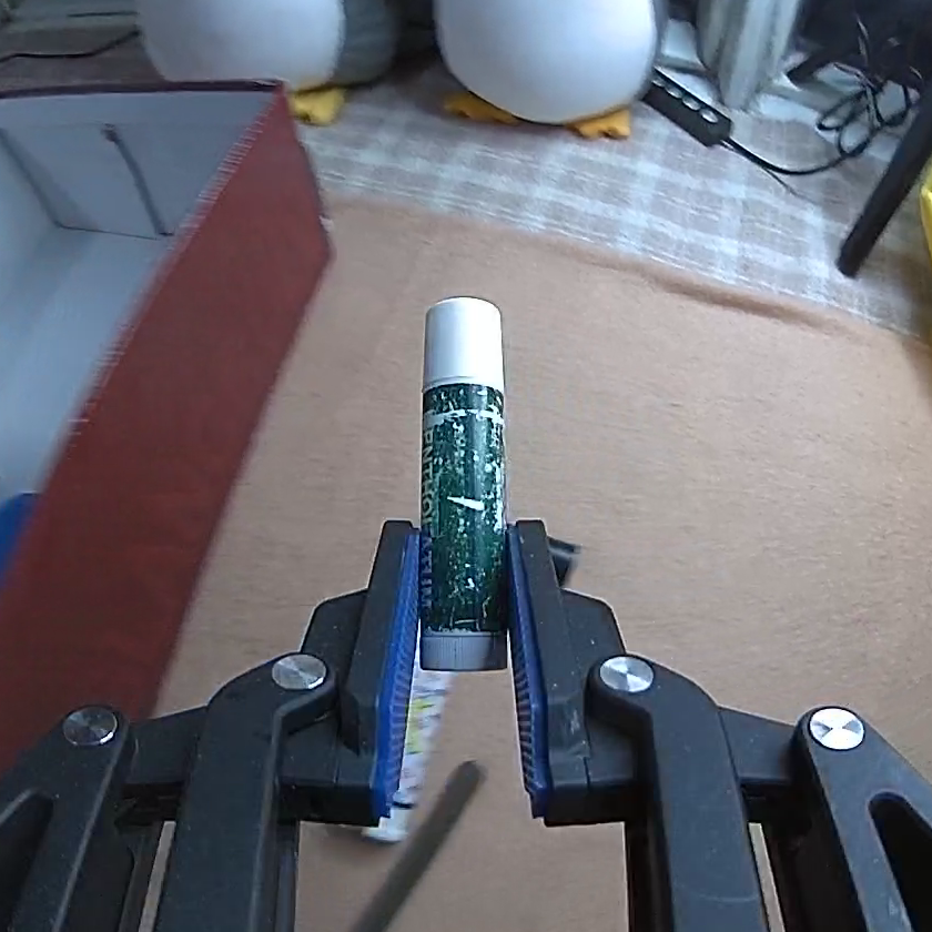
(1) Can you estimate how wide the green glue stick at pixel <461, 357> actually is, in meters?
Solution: 0.015 meters
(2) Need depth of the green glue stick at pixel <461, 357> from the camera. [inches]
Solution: 5.1 inches
